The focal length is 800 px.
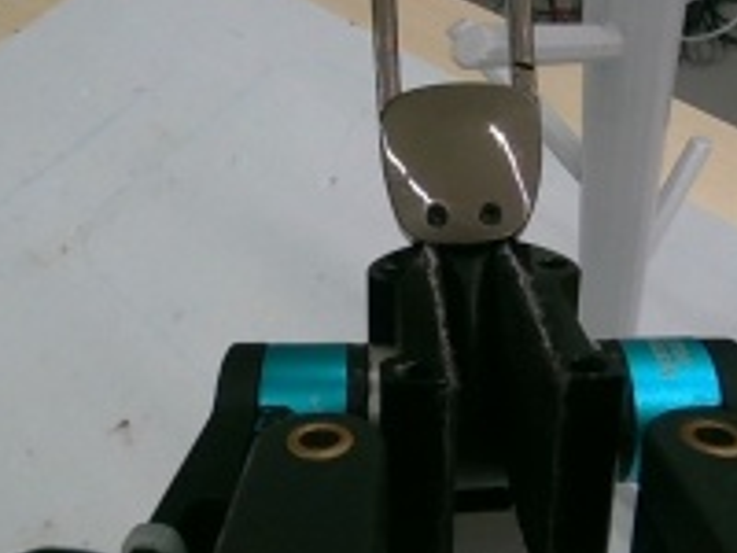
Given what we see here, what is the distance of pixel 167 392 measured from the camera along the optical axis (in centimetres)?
35.7

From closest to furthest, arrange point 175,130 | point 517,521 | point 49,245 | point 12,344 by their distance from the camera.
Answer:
point 517,521
point 12,344
point 49,245
point 175,130

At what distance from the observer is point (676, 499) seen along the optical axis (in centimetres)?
6.5

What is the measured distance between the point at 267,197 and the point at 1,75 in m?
0.226

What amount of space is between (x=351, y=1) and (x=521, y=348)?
44.8 cm

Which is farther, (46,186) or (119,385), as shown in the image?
(46,186)

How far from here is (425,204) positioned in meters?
0.115

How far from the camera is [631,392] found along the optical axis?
0.277ft

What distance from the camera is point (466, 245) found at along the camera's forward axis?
113 mm

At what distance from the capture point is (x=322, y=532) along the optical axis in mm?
59

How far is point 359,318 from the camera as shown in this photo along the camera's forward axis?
36.1 centimetres

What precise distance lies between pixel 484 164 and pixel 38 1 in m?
0.552

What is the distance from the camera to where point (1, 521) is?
337 mm

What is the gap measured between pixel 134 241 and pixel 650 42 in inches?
11.52

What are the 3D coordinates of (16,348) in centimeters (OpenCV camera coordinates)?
(-16.9, 3.5, 38.7)

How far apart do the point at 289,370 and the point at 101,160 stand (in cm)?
39.4

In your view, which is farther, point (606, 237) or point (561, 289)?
point (606, 237)

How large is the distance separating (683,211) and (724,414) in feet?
1.024

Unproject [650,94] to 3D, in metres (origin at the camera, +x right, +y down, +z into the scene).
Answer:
(0.070, -0.045, 0.198)

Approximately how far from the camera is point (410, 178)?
116 mm

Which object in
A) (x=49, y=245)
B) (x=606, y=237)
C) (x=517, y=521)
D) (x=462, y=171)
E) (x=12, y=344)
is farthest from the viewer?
(x=49, y=245)

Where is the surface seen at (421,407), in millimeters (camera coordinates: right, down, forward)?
(5, 13, 80)
